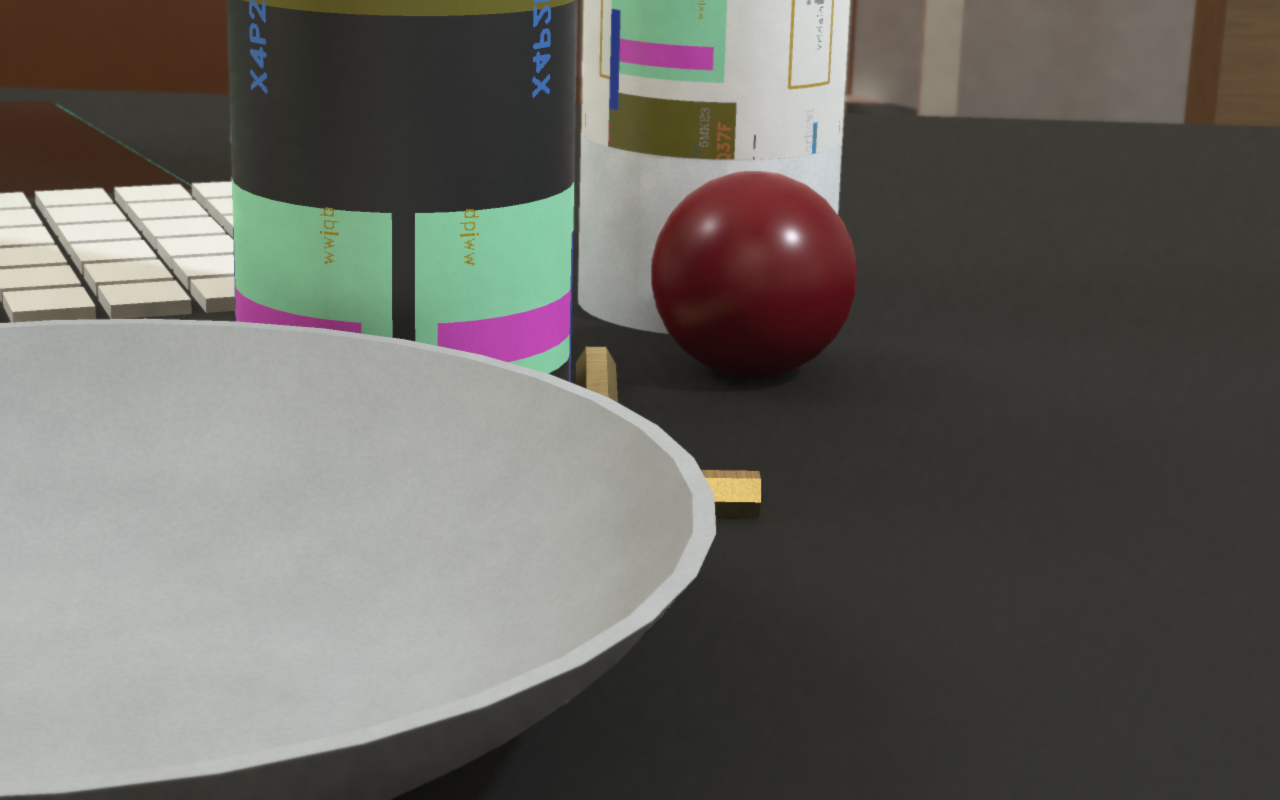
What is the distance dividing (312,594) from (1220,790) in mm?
136

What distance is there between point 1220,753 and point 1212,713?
1.3cm

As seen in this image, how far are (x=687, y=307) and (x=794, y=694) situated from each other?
0.482 ft

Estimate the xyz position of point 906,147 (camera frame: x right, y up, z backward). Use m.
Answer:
(0.085, 0.081, -0.727)

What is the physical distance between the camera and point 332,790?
0.239 meters

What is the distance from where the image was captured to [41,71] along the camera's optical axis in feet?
12.499

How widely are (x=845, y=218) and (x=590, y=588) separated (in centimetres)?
32.5

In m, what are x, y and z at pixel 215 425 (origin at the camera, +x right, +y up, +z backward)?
(-0.070, -0.004, -0.376)

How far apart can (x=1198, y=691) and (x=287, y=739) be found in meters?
0.131

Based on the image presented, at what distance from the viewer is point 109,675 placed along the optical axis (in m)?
0.314

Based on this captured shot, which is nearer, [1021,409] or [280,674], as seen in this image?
[280,674]

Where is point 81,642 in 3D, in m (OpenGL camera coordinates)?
(-0.080, -0.035, -0.325)

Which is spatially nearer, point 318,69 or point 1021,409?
point 318,69

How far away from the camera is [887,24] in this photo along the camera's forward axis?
4860 millimetres

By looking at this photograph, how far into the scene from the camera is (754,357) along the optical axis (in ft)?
1.507

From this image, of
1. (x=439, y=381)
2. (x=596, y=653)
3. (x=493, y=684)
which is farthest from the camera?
(x=439, y=381)

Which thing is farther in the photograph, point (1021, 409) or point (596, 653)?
point (1021, 409)

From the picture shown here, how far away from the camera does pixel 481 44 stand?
1.247 ft

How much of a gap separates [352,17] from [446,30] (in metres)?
0.016

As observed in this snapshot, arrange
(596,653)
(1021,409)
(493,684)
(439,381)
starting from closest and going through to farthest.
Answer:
(596,653), (493,684), (439,381), (1021,409)

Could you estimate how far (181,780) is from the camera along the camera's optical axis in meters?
0.225

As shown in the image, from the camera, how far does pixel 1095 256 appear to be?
1.933 ft

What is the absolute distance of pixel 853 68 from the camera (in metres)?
4.965
